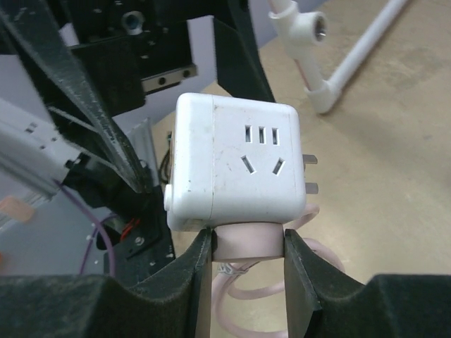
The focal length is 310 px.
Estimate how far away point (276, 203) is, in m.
0.129
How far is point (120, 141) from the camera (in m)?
0.151
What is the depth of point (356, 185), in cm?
37.7
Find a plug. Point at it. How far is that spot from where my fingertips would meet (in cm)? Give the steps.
Where the fingertips would meet: pixel (251, 227), depth ≈ 14.8 cm
Plug: pixel (237, 181), depth ≈ 12.6 cm
Ahead = object depth - fingertip depth = 12.6 - 14.8 = -2.2 cm
Right of the fingertips ≈ -0.5 cm
Down from the fingertips ≈ -2.3 cm
Straight-line distance = √(ahead² + right² + down²) = √((-2.2)² + (-0.5)² + (-2.3)²) = 3.2 cm
